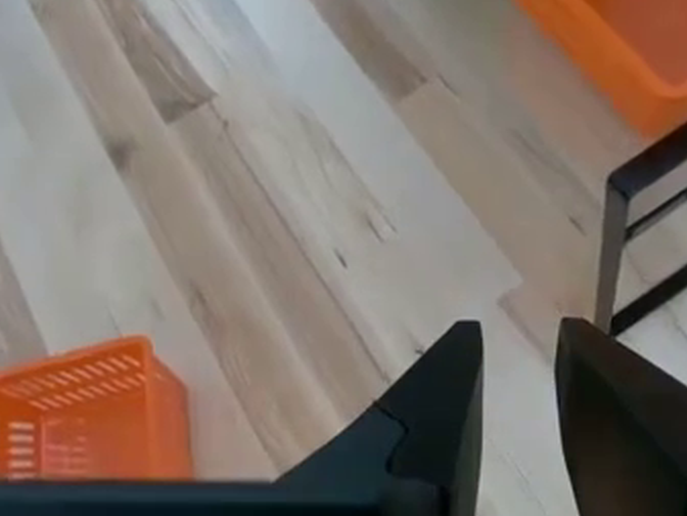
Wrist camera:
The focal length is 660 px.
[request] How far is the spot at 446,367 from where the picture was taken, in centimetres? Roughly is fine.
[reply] 9 cm
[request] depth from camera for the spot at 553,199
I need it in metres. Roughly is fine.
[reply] 0.40 m
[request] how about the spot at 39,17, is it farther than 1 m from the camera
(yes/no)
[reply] no
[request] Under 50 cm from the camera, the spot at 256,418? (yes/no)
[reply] yes
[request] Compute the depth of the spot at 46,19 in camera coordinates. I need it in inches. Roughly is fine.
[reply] 23 in
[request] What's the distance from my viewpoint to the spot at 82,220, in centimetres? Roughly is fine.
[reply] 50 cm
